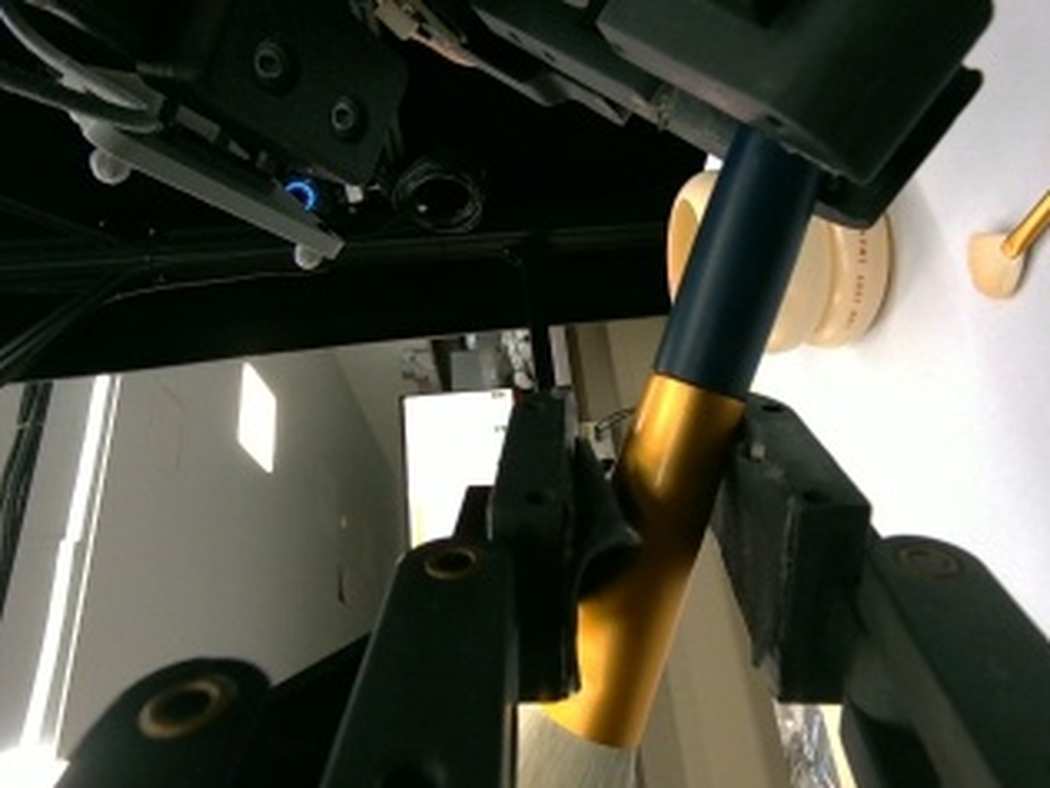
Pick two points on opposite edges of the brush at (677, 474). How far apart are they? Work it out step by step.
Physical size ~ 1.3 cm
Edge pixels: (621, 457), (716, 487)
Size in the image = sqrt((716 - 621)**2 + (487 - 457)**2) = 100 px
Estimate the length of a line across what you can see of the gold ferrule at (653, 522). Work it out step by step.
Physical size ~ 4.8 cm
Edge pixels: (587, 735), (696, 386)
Size in the image = sqrt((696 - 587)**2 + (735 - 386)**2) = 366 px
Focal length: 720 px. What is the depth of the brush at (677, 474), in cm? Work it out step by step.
Distance = focal length * physical size / size in the image = 720 * 1.3 / 100 = 9.4 cm
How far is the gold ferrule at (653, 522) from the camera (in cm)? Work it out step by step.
Distance = focal length * physical size / size in the image = 720 * 4.8 / 366 = 9.4 cm
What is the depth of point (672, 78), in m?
0.092
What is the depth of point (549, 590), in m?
0.078
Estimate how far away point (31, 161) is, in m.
1.069
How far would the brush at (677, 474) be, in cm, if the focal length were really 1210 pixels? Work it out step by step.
Distance = focal length * physical size / size in the image = 1210 * 1.3 / 100 = 15.7 cm
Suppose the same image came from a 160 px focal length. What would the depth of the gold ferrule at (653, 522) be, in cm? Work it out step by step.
Distance = focal length * physical size / size in the image = 160 * 4.8 / 366 = 2.1 cm
